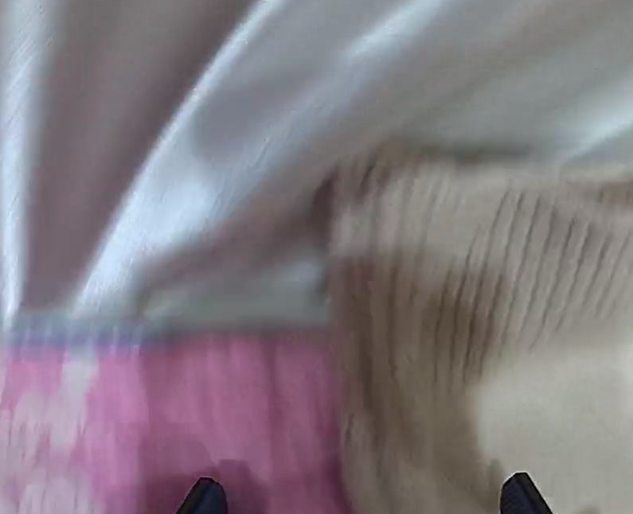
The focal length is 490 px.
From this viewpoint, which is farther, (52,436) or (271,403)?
(271,403)

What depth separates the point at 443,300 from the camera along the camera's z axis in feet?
0.368

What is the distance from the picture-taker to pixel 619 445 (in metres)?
0.118

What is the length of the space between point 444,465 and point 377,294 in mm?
44

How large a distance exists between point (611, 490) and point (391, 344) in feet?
0.260

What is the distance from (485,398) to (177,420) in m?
0.078

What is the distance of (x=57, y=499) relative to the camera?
0.288 feet

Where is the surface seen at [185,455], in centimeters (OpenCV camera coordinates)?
(-3.1, 4.5, 10.4)

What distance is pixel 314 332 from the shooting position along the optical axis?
128 mm

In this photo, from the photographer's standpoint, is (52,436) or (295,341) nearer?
(52,436)

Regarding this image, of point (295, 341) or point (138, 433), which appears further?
point (295, 341)

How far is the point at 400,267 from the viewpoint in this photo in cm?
11.0

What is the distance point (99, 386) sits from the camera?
0.107 meters

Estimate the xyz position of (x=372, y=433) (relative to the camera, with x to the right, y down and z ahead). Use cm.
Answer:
(1.3, 4.2, 11.0)

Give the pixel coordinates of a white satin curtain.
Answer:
[203, 34]

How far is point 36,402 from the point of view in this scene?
0.100m

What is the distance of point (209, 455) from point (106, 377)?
0.032 m

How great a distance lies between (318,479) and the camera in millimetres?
107
